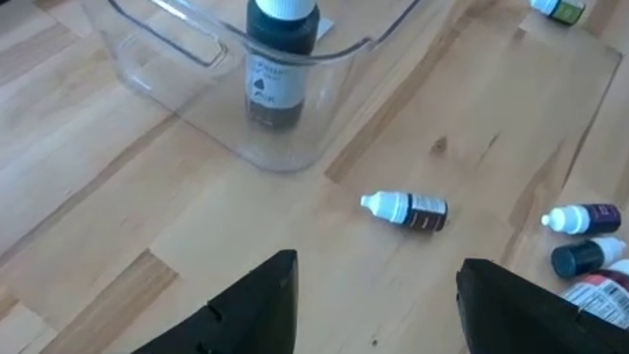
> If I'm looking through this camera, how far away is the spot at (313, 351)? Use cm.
~21.7 cm.
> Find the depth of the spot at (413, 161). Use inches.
~11.0 in.
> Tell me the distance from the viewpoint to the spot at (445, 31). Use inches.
~13.6 in.
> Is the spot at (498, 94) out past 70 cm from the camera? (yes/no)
No.
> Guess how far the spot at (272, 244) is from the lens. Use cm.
~24.1 cm.
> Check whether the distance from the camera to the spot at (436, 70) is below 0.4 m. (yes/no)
Yes.
